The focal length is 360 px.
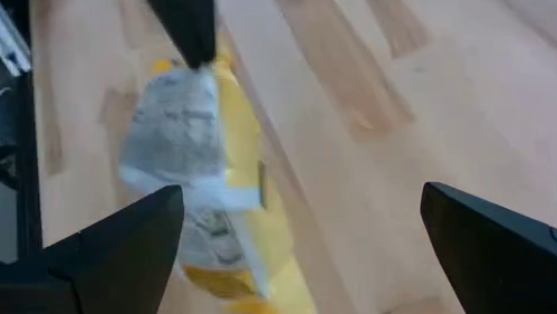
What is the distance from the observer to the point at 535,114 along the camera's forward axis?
219 millimetres

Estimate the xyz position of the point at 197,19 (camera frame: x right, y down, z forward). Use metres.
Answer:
(-0.026, -0.044, 0.116)

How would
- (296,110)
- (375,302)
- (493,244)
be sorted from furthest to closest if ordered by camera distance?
(296,110), (375,302), (493,244)

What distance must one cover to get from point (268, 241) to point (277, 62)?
7.08 inches

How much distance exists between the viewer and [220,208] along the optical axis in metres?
0.125

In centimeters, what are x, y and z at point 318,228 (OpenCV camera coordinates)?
(2.4, 4.3, 22.3)

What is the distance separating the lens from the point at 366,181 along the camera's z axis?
8.95 inches

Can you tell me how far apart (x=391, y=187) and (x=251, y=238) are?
12.2 centimetres

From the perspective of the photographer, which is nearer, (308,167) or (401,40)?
(308,167)

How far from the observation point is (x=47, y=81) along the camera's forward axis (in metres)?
0.334

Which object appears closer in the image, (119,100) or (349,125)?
(349,125)

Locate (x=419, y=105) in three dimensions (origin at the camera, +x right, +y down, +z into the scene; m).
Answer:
(0.093, -0.034, 0.239)

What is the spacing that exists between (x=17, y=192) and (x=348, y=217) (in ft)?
0.860

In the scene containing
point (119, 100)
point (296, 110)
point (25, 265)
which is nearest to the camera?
point (25, 265)

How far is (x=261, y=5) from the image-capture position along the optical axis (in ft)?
1.014

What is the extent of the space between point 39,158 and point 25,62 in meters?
0.114

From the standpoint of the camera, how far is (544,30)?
0.783 feet

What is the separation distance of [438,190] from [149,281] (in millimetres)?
83

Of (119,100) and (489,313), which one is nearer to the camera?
(489,313)

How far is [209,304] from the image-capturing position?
22.1 cm

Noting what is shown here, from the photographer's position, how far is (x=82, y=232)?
0.075m

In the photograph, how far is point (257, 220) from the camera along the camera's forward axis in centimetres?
12.9

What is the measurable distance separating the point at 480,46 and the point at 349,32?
9.1cm
